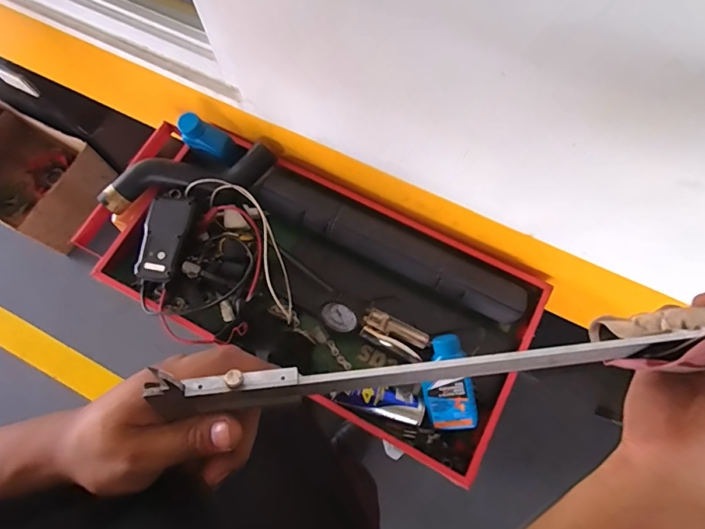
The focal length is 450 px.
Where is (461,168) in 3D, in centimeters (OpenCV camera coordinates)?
(15.5, -13.6, 63.6)

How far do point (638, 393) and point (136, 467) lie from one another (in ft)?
1.03

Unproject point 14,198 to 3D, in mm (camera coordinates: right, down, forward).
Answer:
(-1221, -239, 1583)

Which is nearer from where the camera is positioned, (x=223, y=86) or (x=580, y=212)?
(x=580, y=212)

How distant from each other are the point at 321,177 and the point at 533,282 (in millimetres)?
403

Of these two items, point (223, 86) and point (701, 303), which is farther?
point (223, 86)

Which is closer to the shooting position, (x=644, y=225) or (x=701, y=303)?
(x=701, y=303)

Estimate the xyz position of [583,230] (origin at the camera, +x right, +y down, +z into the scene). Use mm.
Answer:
(304, -44, 593)

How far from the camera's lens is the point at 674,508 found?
0.26 meters

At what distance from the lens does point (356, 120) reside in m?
0.66

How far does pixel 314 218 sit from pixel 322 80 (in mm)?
231

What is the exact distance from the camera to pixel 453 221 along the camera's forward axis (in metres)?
0.73

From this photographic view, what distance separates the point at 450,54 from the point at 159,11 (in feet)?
1.61

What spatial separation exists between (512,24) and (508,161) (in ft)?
0.54

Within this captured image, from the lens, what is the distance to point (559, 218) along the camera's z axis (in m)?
0.60

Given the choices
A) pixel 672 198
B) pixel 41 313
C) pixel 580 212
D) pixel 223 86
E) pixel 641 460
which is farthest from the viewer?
pixel 41 313

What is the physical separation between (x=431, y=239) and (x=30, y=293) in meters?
1.65

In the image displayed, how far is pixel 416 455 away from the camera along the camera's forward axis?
68.3 centimetres

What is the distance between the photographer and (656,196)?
0.53 metres

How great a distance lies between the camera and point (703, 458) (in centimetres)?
25.4

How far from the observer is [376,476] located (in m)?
1.28

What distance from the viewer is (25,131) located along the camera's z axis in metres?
1.55

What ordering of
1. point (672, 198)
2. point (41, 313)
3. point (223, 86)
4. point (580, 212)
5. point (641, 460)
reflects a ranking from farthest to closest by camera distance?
point (41, 313) → point (223, 86) → point (580, 212) → point (672, 198) → point (641, 460)
